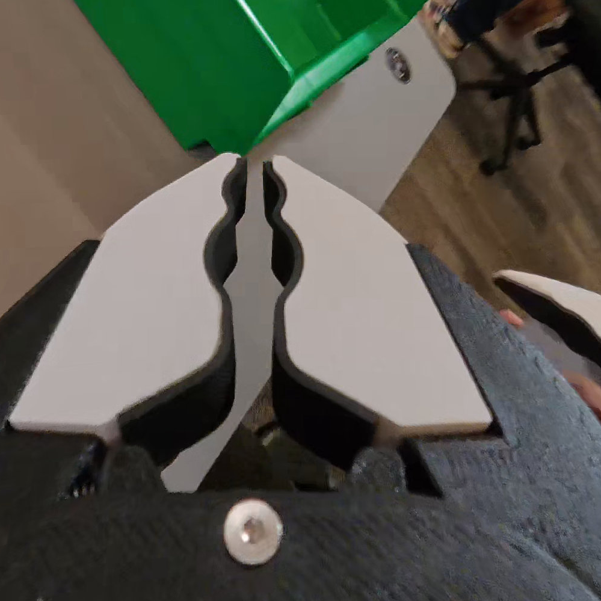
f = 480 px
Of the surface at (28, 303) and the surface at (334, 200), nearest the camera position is the surface at (28, 303).
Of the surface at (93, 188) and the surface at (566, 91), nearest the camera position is the surface at (93, 188).
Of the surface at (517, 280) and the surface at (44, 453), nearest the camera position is the surface at (44, 453).
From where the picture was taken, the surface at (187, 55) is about 7.6 inches away.
